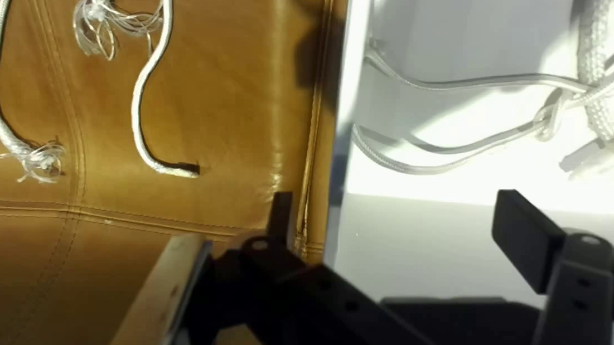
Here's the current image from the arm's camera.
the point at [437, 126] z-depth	31 centimetres
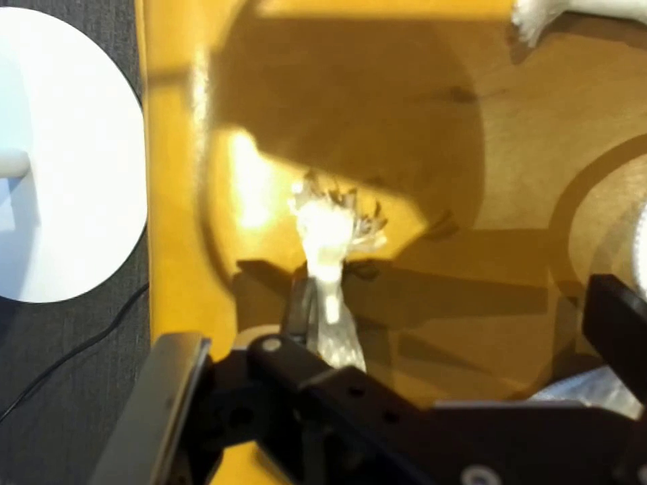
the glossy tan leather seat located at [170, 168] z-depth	18 centimetres
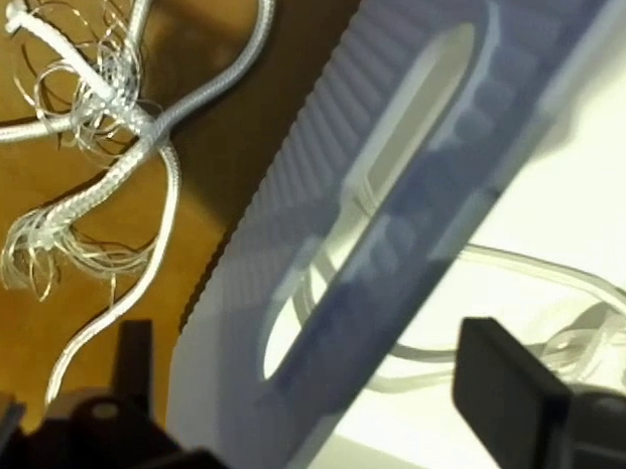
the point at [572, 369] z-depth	35 centimetres
